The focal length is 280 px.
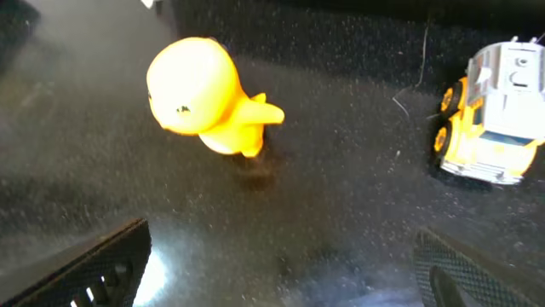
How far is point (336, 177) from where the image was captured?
27.0 centimetres

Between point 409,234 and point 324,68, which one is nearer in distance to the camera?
point 409,234

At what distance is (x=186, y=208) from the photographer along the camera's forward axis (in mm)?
289

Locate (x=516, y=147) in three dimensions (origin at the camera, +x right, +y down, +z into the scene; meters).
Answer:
(0.186, -0.005, 0.204)

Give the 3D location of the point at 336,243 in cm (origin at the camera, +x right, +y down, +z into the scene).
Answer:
(6.4, 8.1, 25.0)

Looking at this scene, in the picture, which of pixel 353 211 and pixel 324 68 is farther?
pixel 324 68

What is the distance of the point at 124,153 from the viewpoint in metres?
0.33

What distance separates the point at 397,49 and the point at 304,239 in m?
0.23

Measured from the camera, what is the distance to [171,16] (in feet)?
1.31

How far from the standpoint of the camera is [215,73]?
0.609 feet

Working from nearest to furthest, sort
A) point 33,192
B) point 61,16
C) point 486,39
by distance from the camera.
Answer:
point 486,39, point 33,192, point 61,16

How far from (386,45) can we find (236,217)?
0.25 meters

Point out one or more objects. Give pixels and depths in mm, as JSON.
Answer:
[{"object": "yellow toy truck", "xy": [493, 119], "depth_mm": 197}, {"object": "orange toy duck", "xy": [204, 94], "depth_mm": 183}]

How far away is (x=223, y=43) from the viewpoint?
1.182ft

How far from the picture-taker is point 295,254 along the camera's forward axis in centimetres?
25.3

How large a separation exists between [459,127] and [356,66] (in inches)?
5.04

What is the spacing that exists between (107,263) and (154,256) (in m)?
0.23

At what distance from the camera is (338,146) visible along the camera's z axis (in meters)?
0.28
